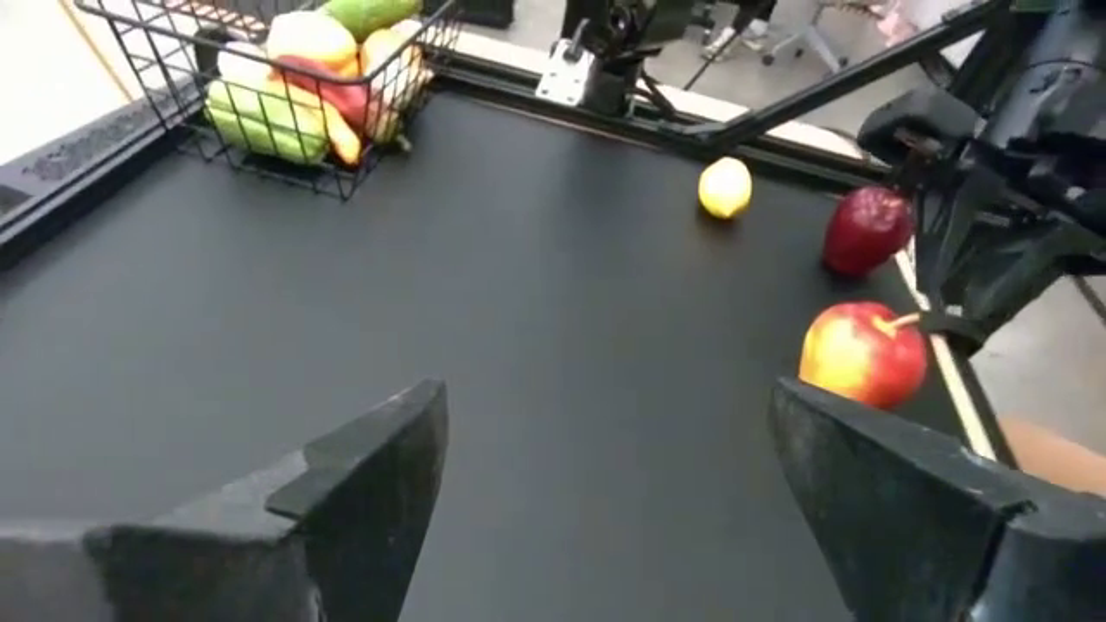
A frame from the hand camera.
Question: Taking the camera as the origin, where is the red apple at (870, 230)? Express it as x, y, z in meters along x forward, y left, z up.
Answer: 0.506, -0.284, 0.078

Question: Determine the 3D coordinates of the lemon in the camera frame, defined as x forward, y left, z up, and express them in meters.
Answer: 0.557, -0.165, 0.136

